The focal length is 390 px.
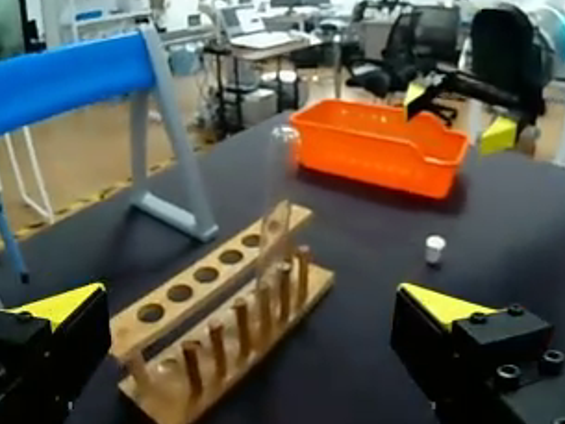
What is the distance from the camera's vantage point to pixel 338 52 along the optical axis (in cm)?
263.3

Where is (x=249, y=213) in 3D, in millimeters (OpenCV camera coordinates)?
(-47, 3, 563)

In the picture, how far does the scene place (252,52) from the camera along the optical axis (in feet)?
6.76

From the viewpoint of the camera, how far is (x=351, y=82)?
2537mm

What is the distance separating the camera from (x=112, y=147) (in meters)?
2.85

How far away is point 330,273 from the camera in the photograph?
1.401 ft

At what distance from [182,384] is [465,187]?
1.702 ft

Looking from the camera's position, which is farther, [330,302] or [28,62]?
[330,302]

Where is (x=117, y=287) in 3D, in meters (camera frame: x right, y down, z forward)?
(-0.187, 0.094, 0.424)

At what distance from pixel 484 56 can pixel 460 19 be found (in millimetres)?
3274

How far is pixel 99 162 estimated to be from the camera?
261.9 centimetres

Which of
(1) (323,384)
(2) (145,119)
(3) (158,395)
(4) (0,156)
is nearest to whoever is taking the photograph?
(3) (158,395)

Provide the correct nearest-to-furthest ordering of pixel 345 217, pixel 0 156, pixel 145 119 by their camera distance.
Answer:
pixel 145 119 → pixel 345 217 → pixel 0 156

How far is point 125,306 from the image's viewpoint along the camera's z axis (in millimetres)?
400

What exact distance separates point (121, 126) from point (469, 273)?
133.93 inches

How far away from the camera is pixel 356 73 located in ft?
8.02

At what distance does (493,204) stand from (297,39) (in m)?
2.09

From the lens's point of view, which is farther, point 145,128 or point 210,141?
point 210,141

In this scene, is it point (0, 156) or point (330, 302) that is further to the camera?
point (0, 156)

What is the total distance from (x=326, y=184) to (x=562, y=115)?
3.81 m

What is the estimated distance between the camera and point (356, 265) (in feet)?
1.51

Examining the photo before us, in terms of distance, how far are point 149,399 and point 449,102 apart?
12.882 feet

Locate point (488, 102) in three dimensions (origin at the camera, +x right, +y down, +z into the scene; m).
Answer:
(0.222, -0.107, 0.368)
